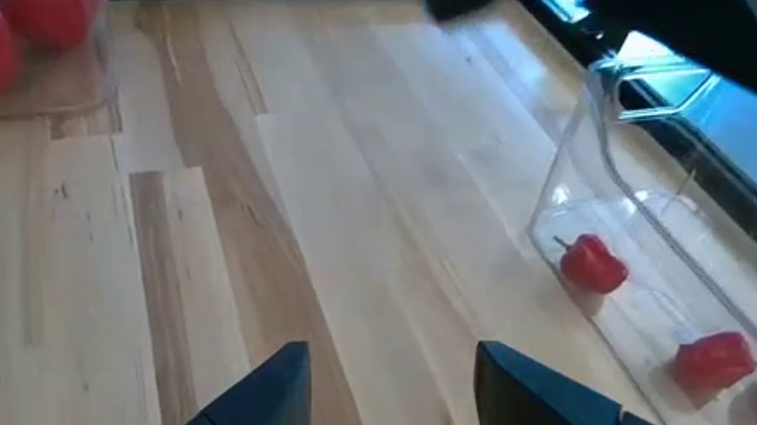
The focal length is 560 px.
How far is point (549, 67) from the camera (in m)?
0.51
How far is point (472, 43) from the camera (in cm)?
51.6
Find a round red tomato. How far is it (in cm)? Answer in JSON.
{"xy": [49, 0], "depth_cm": 33.4}
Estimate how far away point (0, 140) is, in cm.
34.4
